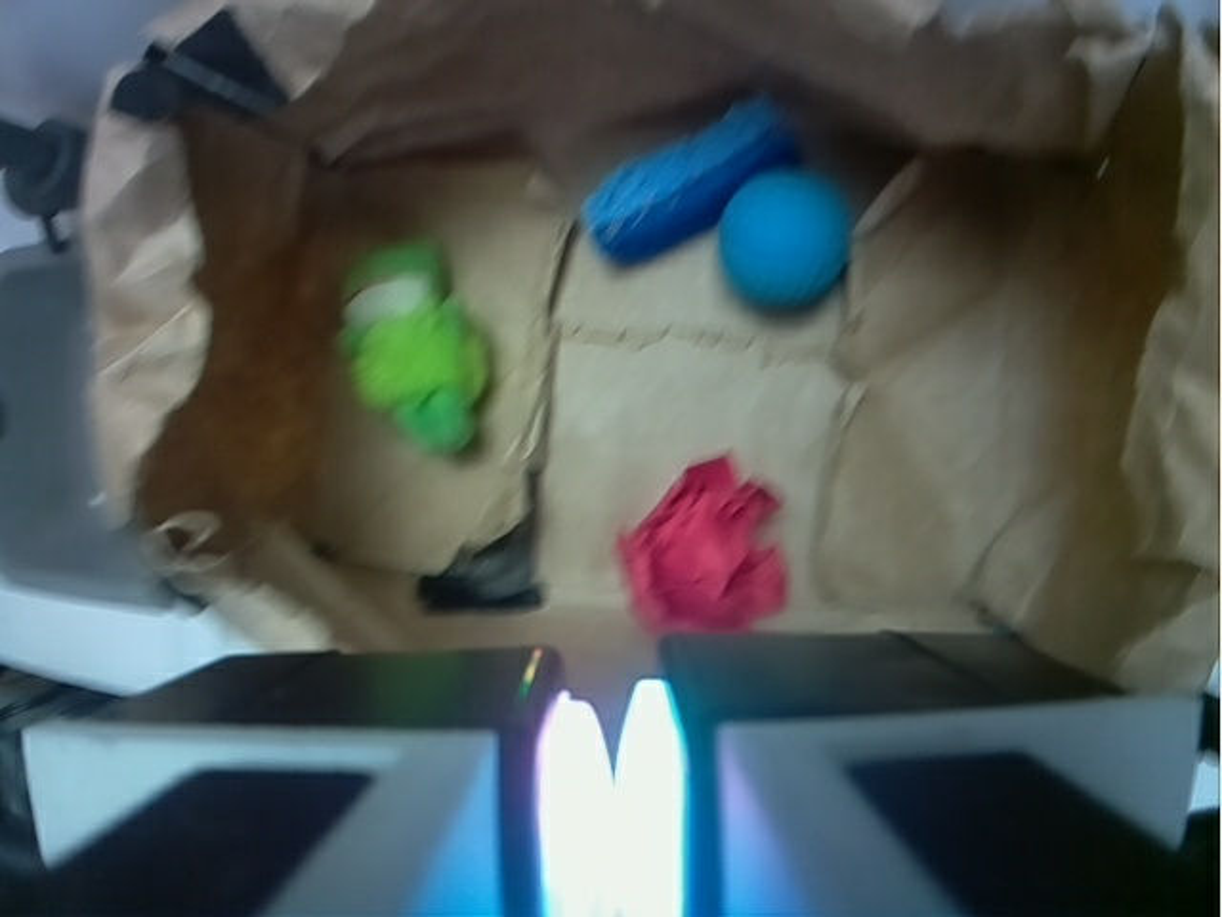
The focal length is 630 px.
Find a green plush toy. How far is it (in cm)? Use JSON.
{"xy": [417, 354], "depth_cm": 20.9}
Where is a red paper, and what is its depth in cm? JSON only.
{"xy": [697, 574], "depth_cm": 19.3}
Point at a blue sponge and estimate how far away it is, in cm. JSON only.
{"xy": [673, 191], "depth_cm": 19.7}
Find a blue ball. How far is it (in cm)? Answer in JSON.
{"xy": [787, 224], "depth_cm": 17.9}
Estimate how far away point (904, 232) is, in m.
0.19
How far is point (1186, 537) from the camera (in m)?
0.11
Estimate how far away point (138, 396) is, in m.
0.14
